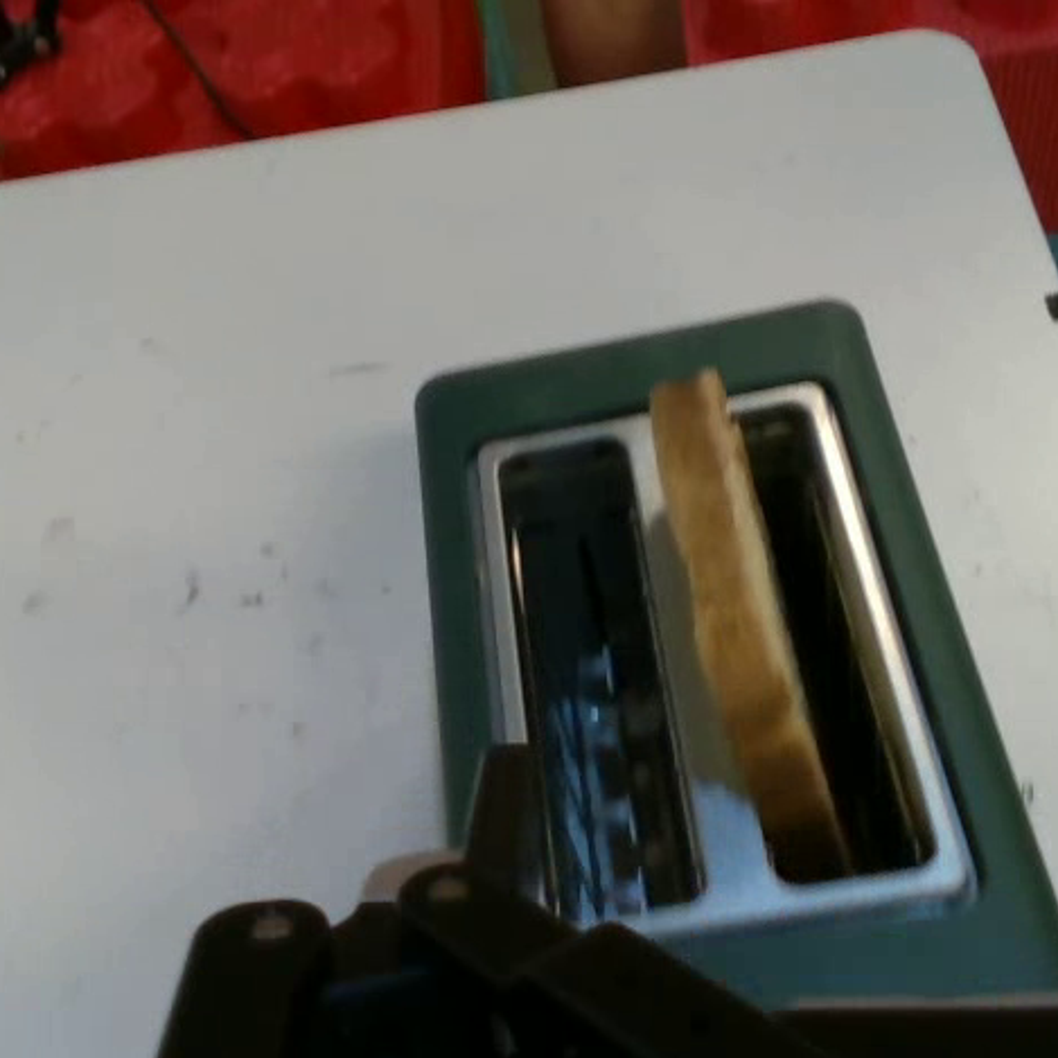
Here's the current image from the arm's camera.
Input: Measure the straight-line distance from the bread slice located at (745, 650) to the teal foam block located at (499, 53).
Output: I'd say 982 millimeters.
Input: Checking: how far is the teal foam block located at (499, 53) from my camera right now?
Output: The camera is 1148 millimeters from the teal foam block located at (499, 53).
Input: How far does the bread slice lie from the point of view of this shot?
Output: It's about 271 millimeters away.
